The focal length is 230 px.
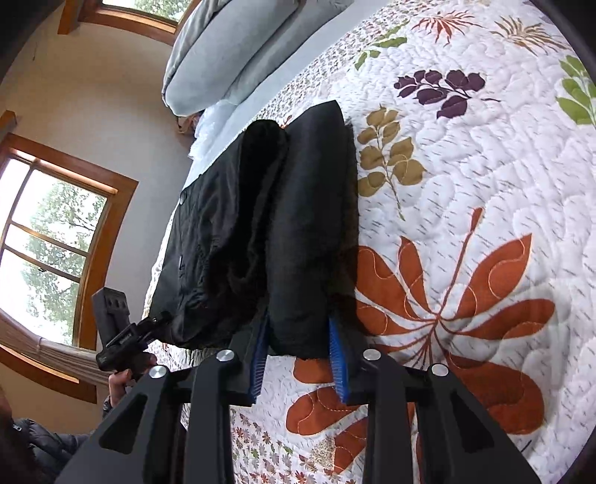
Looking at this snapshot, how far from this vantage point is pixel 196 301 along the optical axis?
6.05 inches

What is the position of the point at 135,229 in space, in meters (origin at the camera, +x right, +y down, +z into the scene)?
(-1.278, -0.198, 1.461)

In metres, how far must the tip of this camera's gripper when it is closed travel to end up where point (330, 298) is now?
0.022

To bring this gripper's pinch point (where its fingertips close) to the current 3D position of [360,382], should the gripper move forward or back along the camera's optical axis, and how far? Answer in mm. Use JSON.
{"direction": "back", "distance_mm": 62}

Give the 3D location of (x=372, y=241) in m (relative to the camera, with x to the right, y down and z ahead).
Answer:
(0.046, -0.008, 0.136)

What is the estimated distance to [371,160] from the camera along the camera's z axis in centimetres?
15.5

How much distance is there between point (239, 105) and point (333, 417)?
3.405 ft

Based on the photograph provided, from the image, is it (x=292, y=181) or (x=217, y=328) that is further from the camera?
(x=217, y=328)

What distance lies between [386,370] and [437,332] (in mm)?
41

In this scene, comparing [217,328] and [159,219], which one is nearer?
[217,328]

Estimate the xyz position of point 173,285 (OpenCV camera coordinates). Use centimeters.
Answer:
(-16.5, 4.1, 26.9)

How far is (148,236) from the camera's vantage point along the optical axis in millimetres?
1529

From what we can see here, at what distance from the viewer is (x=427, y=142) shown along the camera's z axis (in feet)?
0.387

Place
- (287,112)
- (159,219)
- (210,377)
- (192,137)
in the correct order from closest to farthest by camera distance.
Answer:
(210,377)
(287,112)
(159,219)
(192,137)

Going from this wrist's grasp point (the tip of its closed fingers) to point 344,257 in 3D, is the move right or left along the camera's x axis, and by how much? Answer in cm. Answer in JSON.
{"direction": "right", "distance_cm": 2.9}

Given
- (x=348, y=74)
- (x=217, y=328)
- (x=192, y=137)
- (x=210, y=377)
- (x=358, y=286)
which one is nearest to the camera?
(x=210, y=377)

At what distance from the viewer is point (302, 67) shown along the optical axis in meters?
0.414

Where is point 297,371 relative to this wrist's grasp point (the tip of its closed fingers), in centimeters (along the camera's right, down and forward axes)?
(-0.2, 4.8, 2.2)

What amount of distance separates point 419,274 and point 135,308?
5.958 feet

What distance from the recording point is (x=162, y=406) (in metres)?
0.051

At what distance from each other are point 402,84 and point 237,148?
15.6 cm

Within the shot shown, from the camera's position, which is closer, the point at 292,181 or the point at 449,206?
the point at 449,206

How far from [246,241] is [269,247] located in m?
0.023

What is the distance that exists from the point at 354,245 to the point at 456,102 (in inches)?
5.04

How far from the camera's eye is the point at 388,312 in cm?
11.4

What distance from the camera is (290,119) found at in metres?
0.342

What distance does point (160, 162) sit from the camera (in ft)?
5.483
